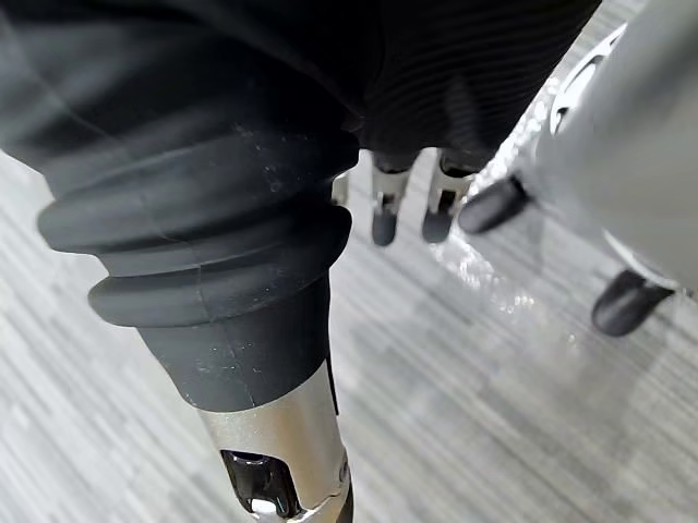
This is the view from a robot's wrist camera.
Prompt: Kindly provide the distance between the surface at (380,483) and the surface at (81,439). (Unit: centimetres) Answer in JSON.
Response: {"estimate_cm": 83.2}

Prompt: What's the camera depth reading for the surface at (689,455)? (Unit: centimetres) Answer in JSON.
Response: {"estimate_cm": 51.1}

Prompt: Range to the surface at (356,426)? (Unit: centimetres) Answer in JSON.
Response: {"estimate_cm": 66.1}

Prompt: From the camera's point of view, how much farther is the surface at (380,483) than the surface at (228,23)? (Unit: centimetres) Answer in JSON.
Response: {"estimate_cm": 62.1}

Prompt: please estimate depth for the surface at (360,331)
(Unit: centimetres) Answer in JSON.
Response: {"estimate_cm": 63.4}

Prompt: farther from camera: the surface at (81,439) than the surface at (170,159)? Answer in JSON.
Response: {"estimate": true}

